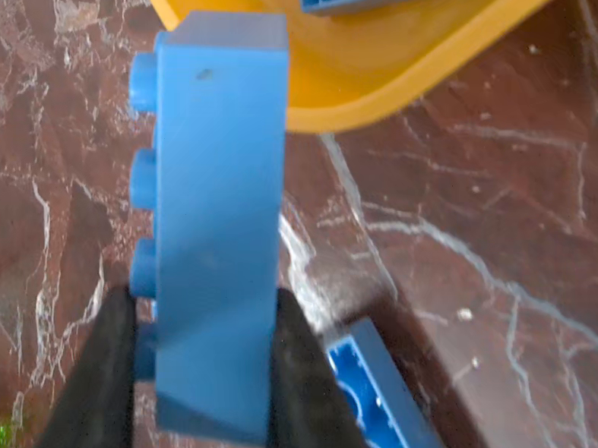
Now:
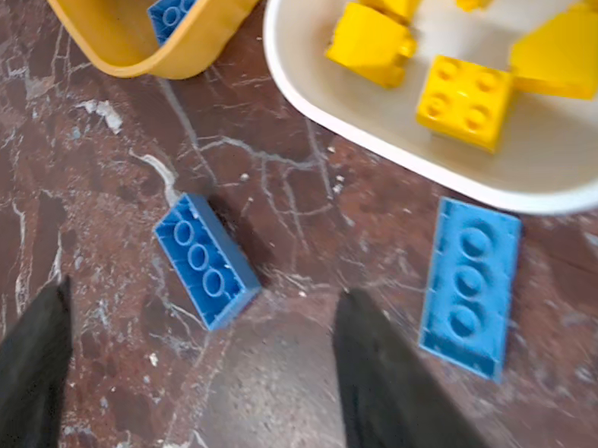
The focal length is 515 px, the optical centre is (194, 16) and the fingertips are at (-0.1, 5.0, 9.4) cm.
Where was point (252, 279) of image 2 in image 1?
out of view
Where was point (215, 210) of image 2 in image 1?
[393, 353]
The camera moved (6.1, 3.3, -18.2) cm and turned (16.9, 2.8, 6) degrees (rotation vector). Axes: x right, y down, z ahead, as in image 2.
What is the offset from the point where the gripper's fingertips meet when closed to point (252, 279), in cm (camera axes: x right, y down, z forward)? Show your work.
Match in image 1: out of view, so can't triangulate
Depth ≈ 28.6 cm
Right of the camera ≈ 3.3 cm
Down from the camera ≈ 13.6 cm
Offset = (right, down, depth) − fingertips = (3.3, 13.6, 28.6) − (-0.1, 5.0, 9.4) = (3.4, 8.6, 19.2) cm
Between the fingers? no
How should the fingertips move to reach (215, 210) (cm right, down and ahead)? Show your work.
Match in image 1: (393, 353)
Lens distortion: small
Without the rotation = (393, 353) rotated by (-16.9, -2.8, -6) degrees = (469, 587)
Shift in y = 587 − 210 = 377 px
Pixels from centre = 587 − 16 = 571 px
Depth = (focal length × move down − pixels from centre × move ahead) ÷ shift = (515 × 3.3 − 571 × (-18.2)) ÷ 377 = (1699.5 − (-10392.2)) ÷ 377 = 12091.7 ÷ 377 = 32.1 cm
Right of the camera ≈ 1.3 cm
Down from the camera ≈ 11.3 cm
Offset = (right, down, depth) − fingertips = (1.3, 11.3, 32.1) − (-0.1, 5.0, 9.4) = (1.4, 6.3, 22.7) cm
Between the fingers? no
